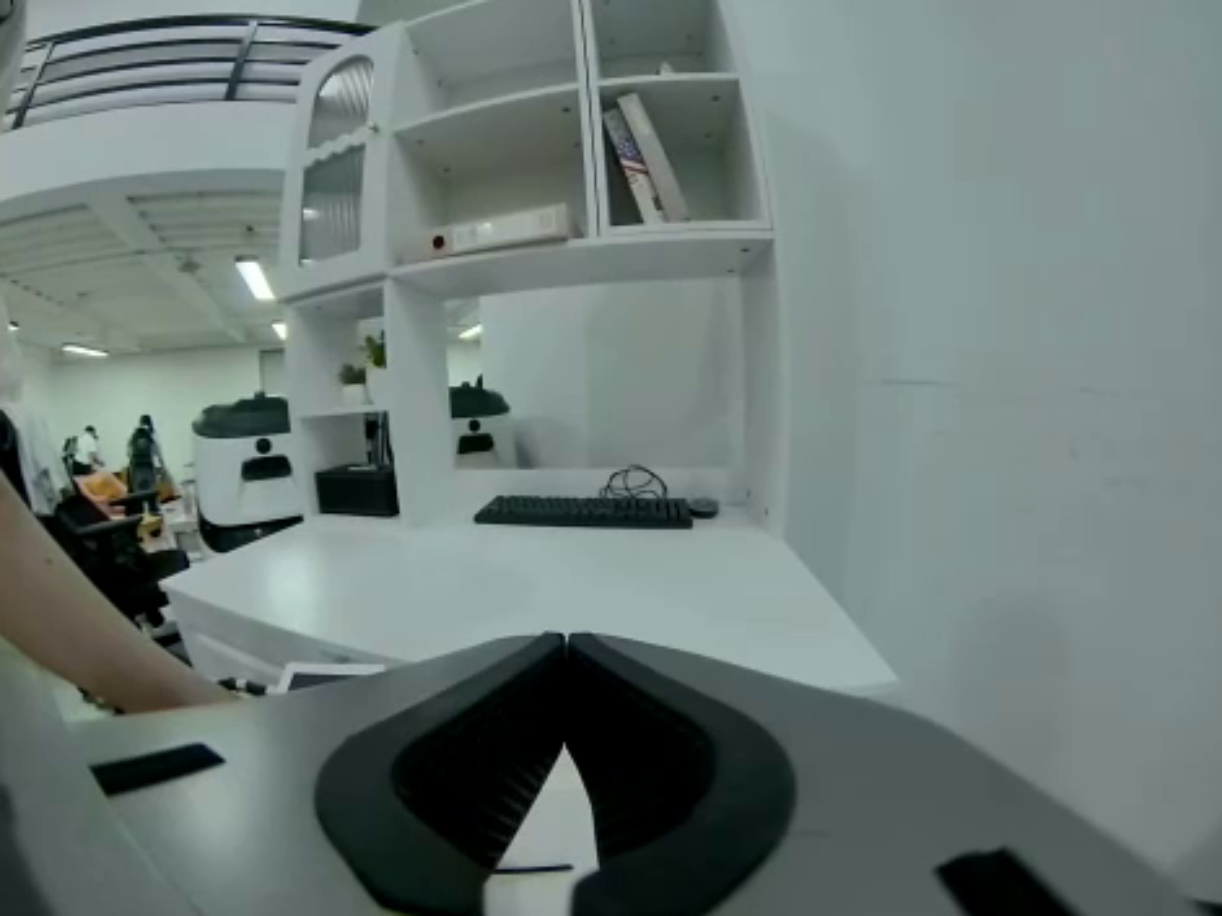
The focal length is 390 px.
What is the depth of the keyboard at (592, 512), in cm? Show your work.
Actual span: about 41.4 cm
Edges: (481, 510), (691, 514)
Apparent span = sqrt((691 - 481)^2 + (514 - 510)^2) = 210 px
Distance = focal length * actual span / apparent span = 390 * 41.4 / 210 = 76.9 cm
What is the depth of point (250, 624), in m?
0.380
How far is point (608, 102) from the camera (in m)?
0.581
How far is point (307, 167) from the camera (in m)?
0.651
